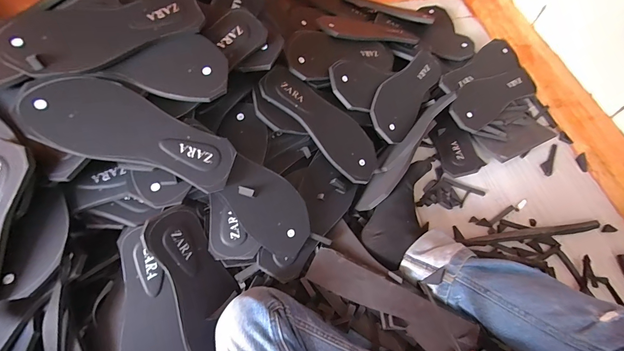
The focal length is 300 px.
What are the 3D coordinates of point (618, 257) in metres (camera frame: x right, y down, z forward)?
(0.553, 0.148, 0.542)

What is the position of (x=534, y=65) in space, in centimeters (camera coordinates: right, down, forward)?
(54.2, -27.0, 73.2)

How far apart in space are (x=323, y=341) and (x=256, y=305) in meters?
0.104

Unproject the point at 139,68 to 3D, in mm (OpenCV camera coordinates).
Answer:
(-237, -147, 412)

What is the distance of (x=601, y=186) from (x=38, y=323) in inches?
38.93

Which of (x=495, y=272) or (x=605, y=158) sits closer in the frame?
(x=495, y=272)

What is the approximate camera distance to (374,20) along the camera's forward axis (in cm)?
75.6

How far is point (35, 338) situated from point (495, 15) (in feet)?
3.888

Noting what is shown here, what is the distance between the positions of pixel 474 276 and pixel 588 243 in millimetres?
301

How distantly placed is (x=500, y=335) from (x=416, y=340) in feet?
0.365

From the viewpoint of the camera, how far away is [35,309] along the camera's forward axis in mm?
398

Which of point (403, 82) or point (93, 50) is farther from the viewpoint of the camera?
point (403, 82)

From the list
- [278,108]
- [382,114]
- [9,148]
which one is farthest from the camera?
[382,114]

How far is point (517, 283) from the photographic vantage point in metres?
0.416

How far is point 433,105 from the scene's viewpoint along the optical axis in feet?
2.129

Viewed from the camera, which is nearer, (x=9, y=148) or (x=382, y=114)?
(x=9, y=148)

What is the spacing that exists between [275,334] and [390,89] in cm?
48.0

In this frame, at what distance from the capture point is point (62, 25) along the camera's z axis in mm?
399

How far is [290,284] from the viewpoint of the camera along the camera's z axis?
0.481 m

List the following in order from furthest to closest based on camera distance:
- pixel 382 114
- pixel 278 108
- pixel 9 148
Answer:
pixel 382 114 → pixel 278 108 → pixel 9 148

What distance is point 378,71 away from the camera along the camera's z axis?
0.625 m

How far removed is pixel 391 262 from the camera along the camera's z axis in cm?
48.5

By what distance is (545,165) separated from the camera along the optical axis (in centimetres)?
63.4
